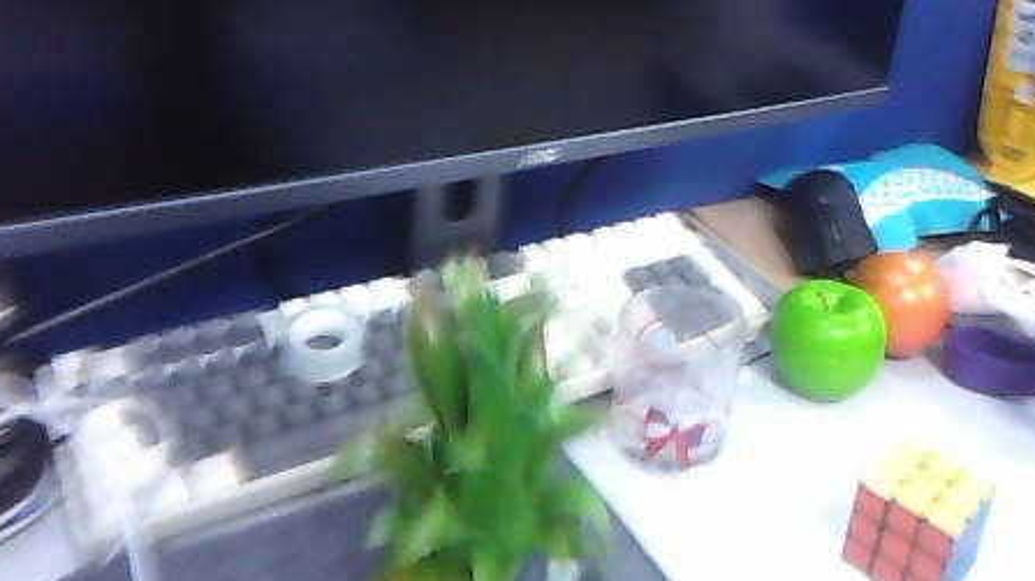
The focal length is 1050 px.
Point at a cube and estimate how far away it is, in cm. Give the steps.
Location: (918, 515)
Edge pixels: (860, 486), (973, 558)
Size in pixels = sqrt((973 - 860)**2 + (558 - 486)**2) = 134 px
Actual size ~ 7.5 cm
Distance from the camera = focal length * actual size / size in pixels = 1050 * 7.5 / 134 = 58.8 cm
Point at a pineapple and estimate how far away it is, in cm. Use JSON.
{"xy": [487, 494], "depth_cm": 36.3}
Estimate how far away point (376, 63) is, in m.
0.548
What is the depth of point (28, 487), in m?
0.545
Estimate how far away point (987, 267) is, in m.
0.765
